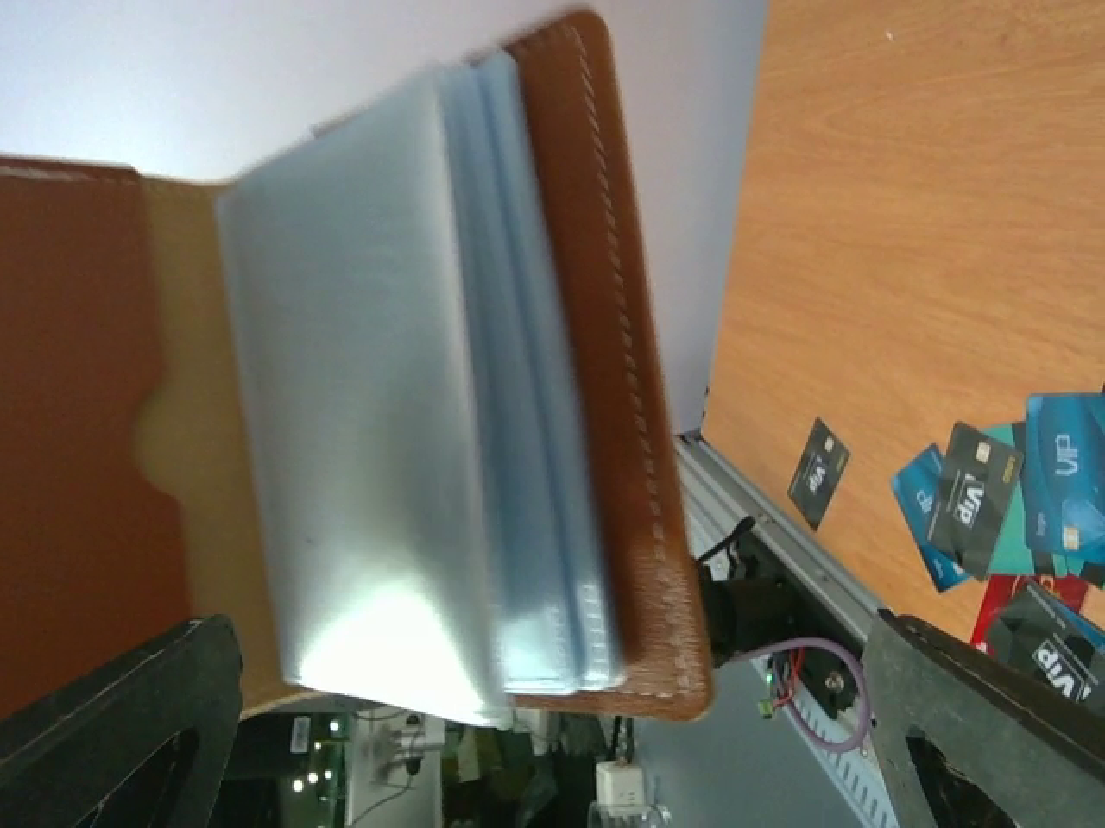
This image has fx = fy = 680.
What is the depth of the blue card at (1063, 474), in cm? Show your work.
Physical span ≈ 8.4 cm
Edges: (1063, 395), (1063, 554)
Apparent span = 554 - 395 = 159 px
Distance from the camera = focal length × physical span / apparent span = 680 × 8.4 / 159 = 35.9 cm
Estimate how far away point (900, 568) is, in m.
0.477
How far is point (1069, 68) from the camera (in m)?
0.354
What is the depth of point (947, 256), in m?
0.435
